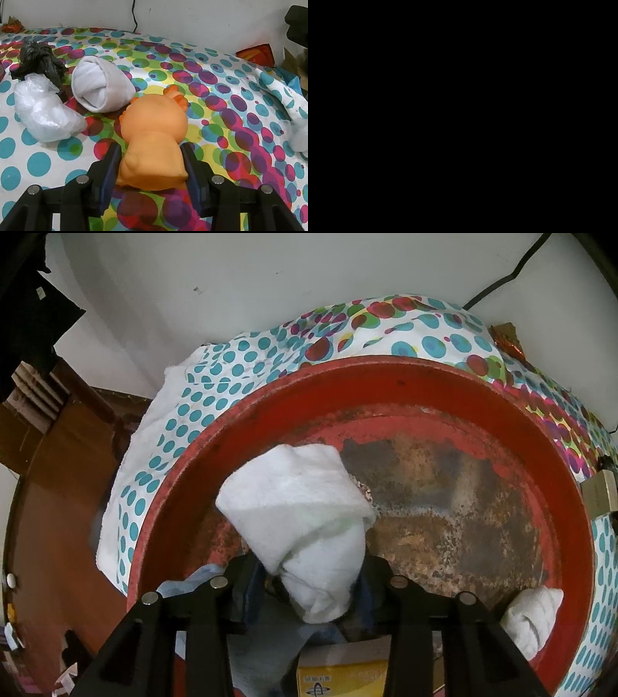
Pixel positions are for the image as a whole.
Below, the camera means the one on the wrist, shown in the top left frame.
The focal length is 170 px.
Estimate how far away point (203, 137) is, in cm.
16.3
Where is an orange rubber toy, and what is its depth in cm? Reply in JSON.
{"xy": [153, 132], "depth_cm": 10.6}
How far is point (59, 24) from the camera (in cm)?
30.3
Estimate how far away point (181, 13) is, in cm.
26.8
